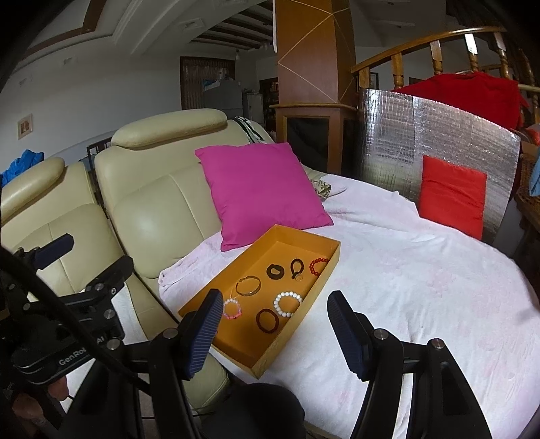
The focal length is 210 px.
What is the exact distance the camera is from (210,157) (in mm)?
636

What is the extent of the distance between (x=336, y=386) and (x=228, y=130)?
3.351ft

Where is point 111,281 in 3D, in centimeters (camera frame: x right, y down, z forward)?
(-11.1, 3.0, 10.9)

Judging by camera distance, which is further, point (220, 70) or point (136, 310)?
point (220, 70)

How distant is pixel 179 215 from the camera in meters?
0.60

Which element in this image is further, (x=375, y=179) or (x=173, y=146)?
(x=375, y=179)

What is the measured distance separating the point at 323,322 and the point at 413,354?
336 millimetres

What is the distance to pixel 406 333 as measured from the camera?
0.33 m

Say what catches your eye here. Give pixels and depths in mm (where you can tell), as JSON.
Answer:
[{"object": "silver foil panel", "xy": [422, 135], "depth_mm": 799}, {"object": "magenta cushion", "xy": [262, 189], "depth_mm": 630}, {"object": "dark brown ring", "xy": [267, 320]}, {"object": "red cushion", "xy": [452, 196]}, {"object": "orange tray", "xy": [314, 297], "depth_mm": 416}, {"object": "white cloth", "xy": [422, 277], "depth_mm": 448}]

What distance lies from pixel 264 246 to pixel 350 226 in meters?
0.34

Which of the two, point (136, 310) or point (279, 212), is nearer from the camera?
point (136, 310)

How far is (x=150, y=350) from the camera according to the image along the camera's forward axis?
0.07 metres

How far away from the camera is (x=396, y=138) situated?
0.91 m

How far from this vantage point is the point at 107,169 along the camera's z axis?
1.730ft

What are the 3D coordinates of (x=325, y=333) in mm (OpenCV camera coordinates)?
(101, 185, 362)

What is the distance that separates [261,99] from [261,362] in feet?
18.19

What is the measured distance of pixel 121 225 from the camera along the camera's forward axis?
1.714 ft

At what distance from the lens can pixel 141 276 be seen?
585mm
